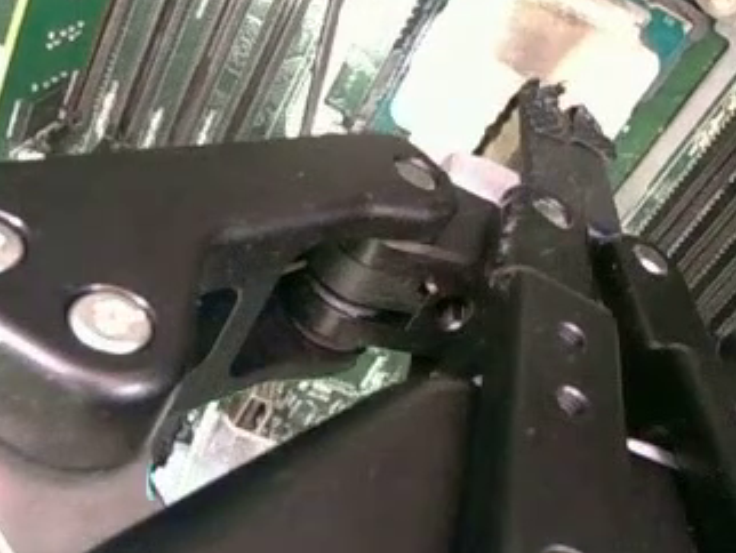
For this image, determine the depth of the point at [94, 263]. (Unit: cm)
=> 7.7 centimetres
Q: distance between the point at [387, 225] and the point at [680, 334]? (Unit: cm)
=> 3.8 centimetres
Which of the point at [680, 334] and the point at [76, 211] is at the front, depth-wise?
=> the point at [76, 211]
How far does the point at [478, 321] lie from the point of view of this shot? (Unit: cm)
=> 9.8 centimetres
